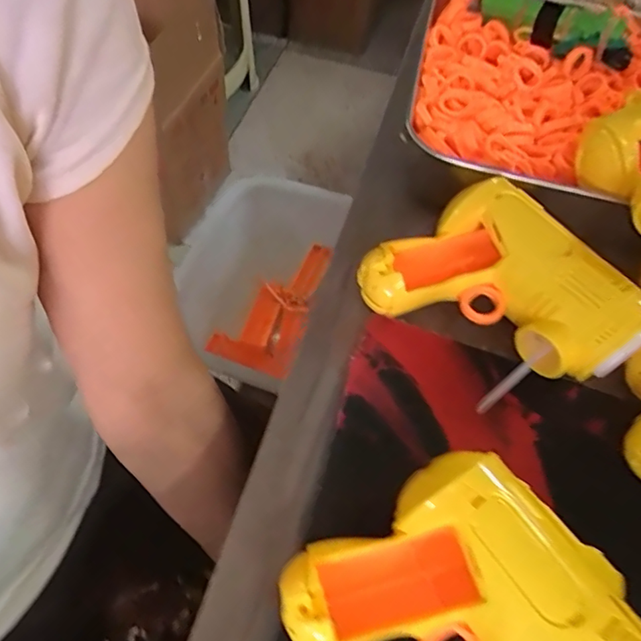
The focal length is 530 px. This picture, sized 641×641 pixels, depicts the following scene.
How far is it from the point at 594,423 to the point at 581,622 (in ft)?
0.438

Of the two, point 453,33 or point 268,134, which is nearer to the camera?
point 453,33

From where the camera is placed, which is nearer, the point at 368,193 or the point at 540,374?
the point at 540,374

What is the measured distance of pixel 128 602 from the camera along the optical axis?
1.309 feet

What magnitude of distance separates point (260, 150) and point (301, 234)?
101.2cm

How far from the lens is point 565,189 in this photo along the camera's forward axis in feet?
1.120

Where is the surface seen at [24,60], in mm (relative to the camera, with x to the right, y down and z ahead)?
(-95, -83, 166)

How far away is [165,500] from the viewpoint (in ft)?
1.096

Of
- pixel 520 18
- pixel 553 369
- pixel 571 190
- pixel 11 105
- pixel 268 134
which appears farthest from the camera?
pixel 268 134

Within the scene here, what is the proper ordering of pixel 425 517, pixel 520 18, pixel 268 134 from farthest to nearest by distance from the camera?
1. pixel 268 134
2. pixel 520 18
3. pixel 425 517

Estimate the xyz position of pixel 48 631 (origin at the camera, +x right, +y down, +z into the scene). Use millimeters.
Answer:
(-200, 229, 360)

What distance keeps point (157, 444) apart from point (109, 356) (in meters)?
0.068

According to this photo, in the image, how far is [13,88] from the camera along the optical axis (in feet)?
0.550

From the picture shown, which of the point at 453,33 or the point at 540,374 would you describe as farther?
the point at 453,33

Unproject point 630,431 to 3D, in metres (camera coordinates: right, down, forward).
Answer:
(0.161, 0.059, 0.287)

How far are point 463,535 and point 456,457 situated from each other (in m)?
0.035

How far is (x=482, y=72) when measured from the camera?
43.0 centimetres

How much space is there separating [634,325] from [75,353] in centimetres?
29.1

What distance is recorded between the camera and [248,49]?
1.670 metres

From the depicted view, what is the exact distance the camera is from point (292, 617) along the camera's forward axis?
209 mm

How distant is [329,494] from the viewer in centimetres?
26.5

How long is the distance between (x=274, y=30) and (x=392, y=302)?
176.6 cm

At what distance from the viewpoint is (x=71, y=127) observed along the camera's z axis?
0.619 feet
